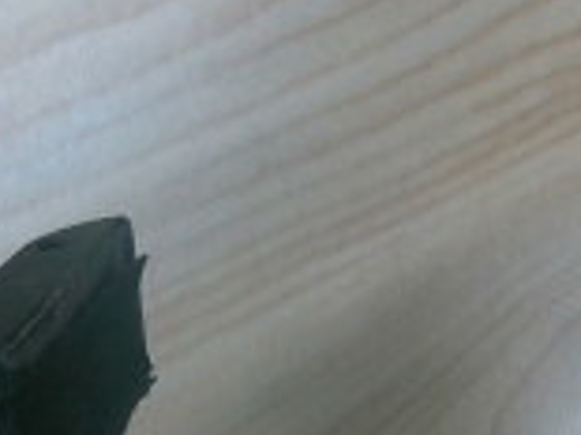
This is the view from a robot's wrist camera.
1. What's the distance to pixel [166, 238] from the camera position in meters? Number only.
0.165
2. I want to know how far pixel [466, 196] is from the camera. In meters, please. Number only.
0.163
3. Looking at this photo, what's the depth of pixel [402, 264] in meters? Number only.
0.161
